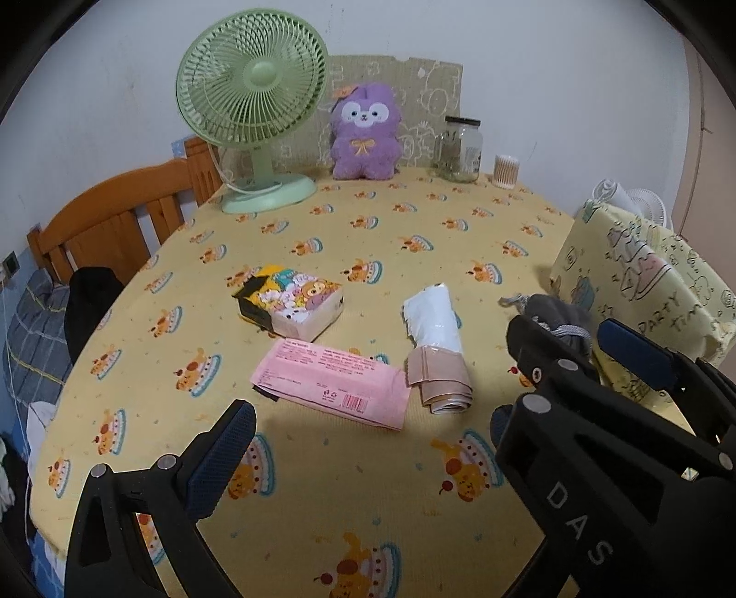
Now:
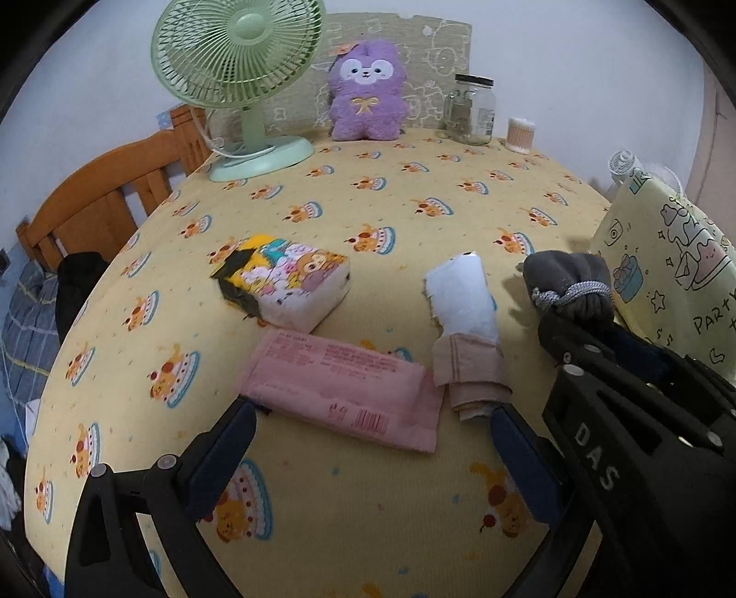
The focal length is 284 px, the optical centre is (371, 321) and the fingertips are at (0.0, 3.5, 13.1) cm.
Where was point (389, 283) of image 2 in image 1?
[374, 306]
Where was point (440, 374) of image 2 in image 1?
[413, 376]
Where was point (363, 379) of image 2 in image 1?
[349, 374]
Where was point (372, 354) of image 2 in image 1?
[358, 357]
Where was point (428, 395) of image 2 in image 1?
[398, 386]
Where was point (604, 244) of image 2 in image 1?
[562, 269]
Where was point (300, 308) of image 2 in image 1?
[304, 322]
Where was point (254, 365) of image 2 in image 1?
[266, 364]
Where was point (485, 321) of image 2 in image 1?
[450, 336]
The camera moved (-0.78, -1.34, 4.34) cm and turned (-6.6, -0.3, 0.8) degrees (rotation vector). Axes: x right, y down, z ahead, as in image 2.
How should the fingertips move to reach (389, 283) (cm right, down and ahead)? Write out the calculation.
In image 1: (374, 306)
Lens distortion: small
Without the rotation = (374, 306) rotated by (6.6, 0.3, -0.8) degrees = (375, 273)
Parallax in x = 375 - 389 = -14 px
Pixels from centre = 375 - 371 = 4 px
Depth = (focal length × move right - pixels from centre × move ahead) / parallax = (284 × (-0.78) - 4 × 4.34) / (-14) = (-221.52 - 17.36) / (-14) = -238.88 / (-14) = 17.1 cm
Right of the camera = (x - centre x) × depth / focal length = (389 - 371) × 17.1 / 284 = 1.1 cm
Down from the camera = (y - centre y) × depth / focal length = (283 - 321) × 17.1 / 284 = -2.3 cm
From the fingertips = (right, down, depth) - fingertips = (1.1, -2.3, 17.1) - (0.0, 3.5, 13.1) = (1.1, -5.8, 4.0) cm
Between the fingers? no
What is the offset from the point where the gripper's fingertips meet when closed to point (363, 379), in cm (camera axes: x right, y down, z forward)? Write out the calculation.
In image 1: (349, 374)
Lens distortion: small
Without the rotation = (349, 374) rotated by (6.6, 0.3, -0.8) degrees = (351, 341)
Parallax in y = 341 - 379 = -38 px
Pixels from centre = 341 - 321 = 20 px
Depth = (focal length × move down - pixels from centre × move ahead) / parallax = (284 × (-1.34) - 20 × 4.34) / (-38) = (-380.56 - 86.8) / (-38) = -467.36 / (-38) = 12.3 cm
Right of the camera = (x - centre x) × depth / focal length = (363 - 371) × 12.3 / 284 = -0.3 cm
Down from the camera = (y - centre y) × depth / focal length = (379 - 321) × 12.3 / 284 = 2.5 cm
From the fingertips = (right, down, depth) - fingertips = (-0.3, 2.5, 12.3) - (0.0, 3.5, 13.1) = (-0.3, -1.0, -0.8) cm
Between the fingers? maybe
